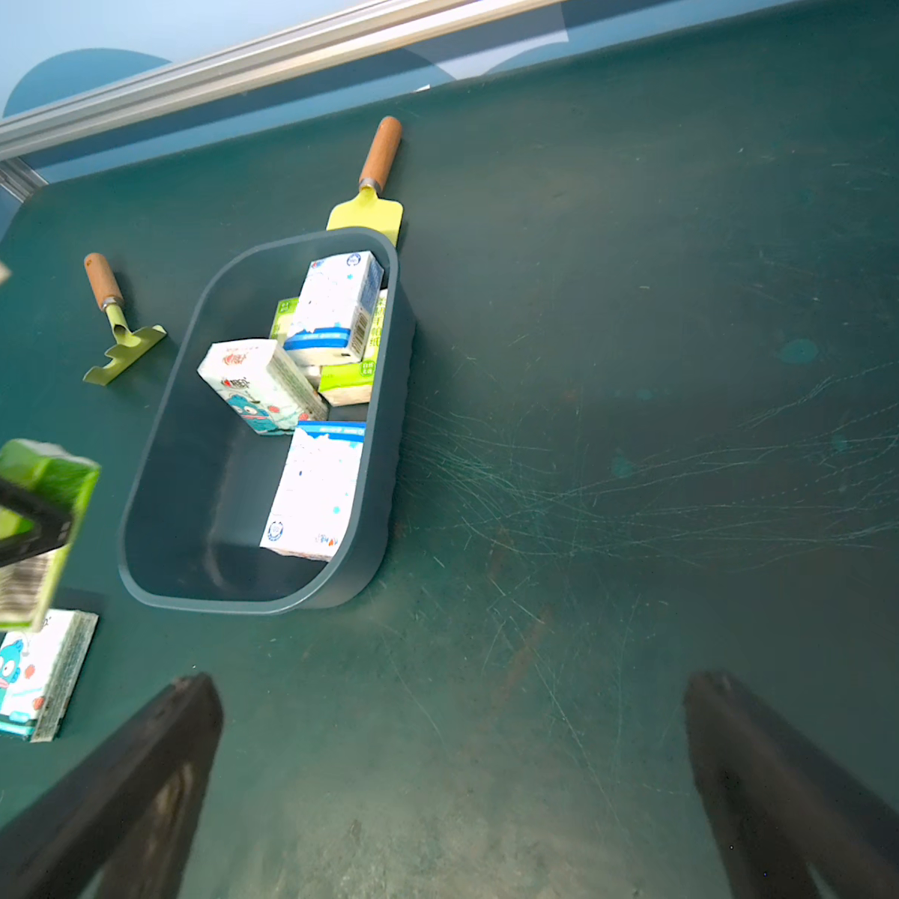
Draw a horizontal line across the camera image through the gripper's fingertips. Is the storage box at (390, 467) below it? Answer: no
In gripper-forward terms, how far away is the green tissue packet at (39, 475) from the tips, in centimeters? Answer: about 12.6 cm
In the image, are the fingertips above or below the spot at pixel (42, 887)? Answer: above
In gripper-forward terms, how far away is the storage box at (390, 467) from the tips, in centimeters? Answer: about 21.5 cm
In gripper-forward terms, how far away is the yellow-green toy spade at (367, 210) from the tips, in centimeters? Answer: about 41.8 cm
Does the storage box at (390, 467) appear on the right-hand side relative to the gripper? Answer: no
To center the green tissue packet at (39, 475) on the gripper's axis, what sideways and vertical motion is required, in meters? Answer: left by 0.178 m, down by 0.030 m
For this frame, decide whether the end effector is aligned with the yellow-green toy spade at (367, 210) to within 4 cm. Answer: no
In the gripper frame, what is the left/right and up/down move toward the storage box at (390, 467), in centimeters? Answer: left by 3.3 cm, down by 7.8 cm
